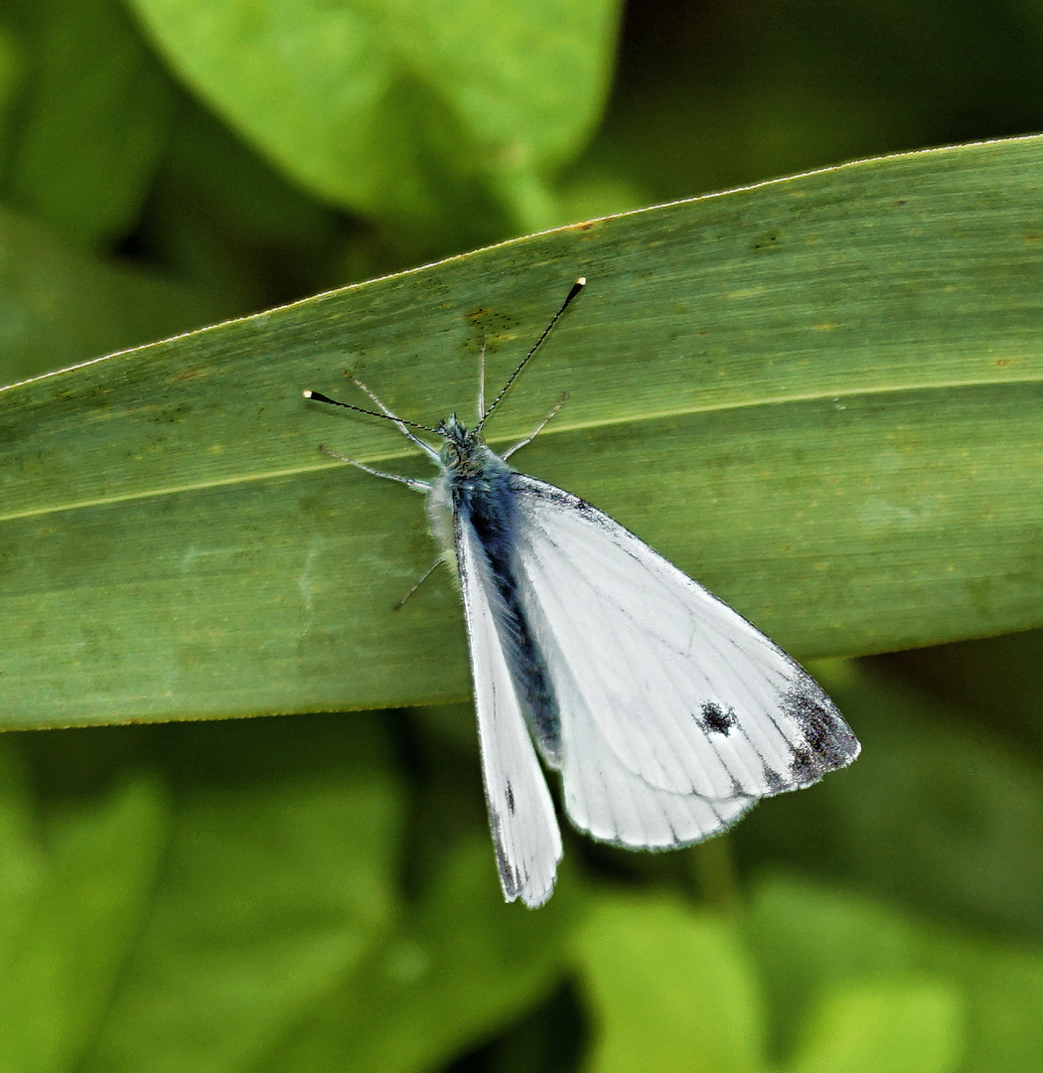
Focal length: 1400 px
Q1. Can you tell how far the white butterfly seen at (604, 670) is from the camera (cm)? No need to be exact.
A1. I'd estimate 8 centimetres.

